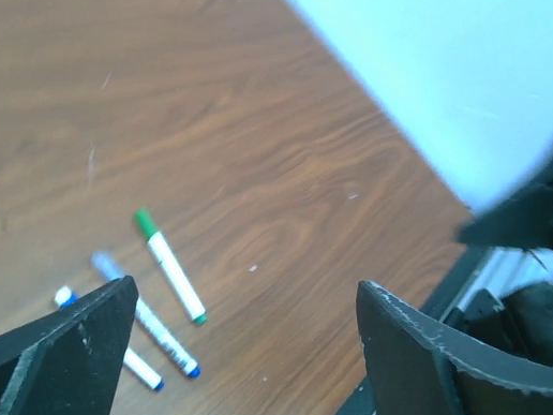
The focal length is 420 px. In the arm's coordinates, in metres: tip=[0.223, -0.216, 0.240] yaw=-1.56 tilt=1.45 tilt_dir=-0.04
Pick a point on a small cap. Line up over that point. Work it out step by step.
Small cap: at (143, 219)
Going straight down, the gripper lands at: (121, 402)
Offset right in the picture ≈ -0.011 m (measured in the arm's xy plane; from this camera angle, the point appears right of the landing spot)
Offset up in the picture ≈ 0.162 m
Picture right, in the arm's axes = (cos(yaw), sin(yaw)) = (cos(-1.56), sin(-1.56)) = (0.011, -1.000)
Picture up, in the arm's axes = (-sin(yaw), cos(yaw)) = (1.000, 0.011)
Move = offset right × picture right + offset up × picture up = -0.011 × (0.011, -1.000) + 0.162 × (1.000, 0.011) = (0.162, 0.013) m
Target = tip + move = (0.223, -0.216) + (0.162, 0.013) = (0.385, -0.203) m
Length of the move = √(0.162² + 0.013²) = 0.163 m
Lined up before the move (within 0.02 m)? 0.163 ≥ 0.02, so no
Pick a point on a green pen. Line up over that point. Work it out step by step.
Green pen: at (161, 251)
Going straight down, the gripper lands at: (121, 402)
Offset right in the picture ≈ 0.010 m
Offset up in the picture ≈ 0.133 m
Picture right, in the arm's axes = (cos(yaw), sin(yaw)) = (cos(-1.56), sin(-1.56)) = (0.011, -1.000)
Picture up, in the arm's axes = (-sin(yaw), cos(yaw)) = (1.000, 0.011)
Move = offset right × picture right + offset up × picture up = 0.010 × (0.011, -1.000) + 0.133 × (1.000, 0.011) = (0.133, -0.009) m
Target = tip + move = (0.223, -0.216) + (0.133, -0.009) = (0.356, -0.225) m
Length of the move = √(0.133² + (-0.009)²) = 0.133 m
Lined up before the move (within 0.02 m)? 0.133 ≥ 0.02, so no
